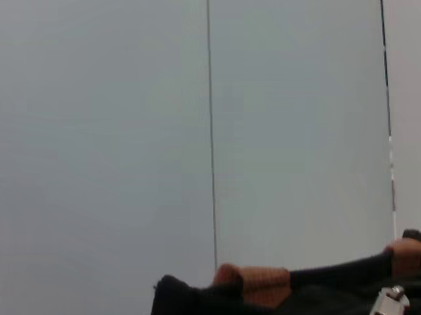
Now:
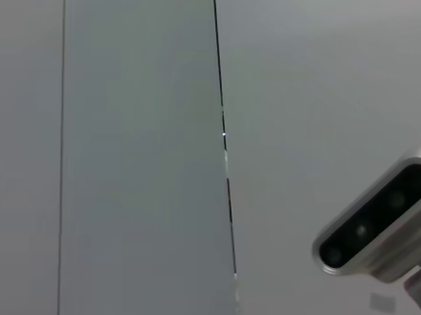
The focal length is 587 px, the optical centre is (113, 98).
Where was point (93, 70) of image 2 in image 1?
out of view
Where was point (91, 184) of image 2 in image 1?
[239, 24]
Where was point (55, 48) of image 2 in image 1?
out of view
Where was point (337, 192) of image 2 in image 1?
out of view
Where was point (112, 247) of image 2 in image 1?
[262, 84]
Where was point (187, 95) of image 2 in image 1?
out of view
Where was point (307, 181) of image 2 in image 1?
out of view
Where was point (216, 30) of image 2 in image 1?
out of view
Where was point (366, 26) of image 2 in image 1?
out of view
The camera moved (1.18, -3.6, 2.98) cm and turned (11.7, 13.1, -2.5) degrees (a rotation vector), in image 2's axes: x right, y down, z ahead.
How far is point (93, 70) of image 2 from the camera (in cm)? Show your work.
Same point in image 1: out of view, so can't triangulate
Depth ≈ 64.9 cm
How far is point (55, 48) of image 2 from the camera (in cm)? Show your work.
Same point in image 1: out of view, so can't triangulate
Depth ≈ 60.3 cm
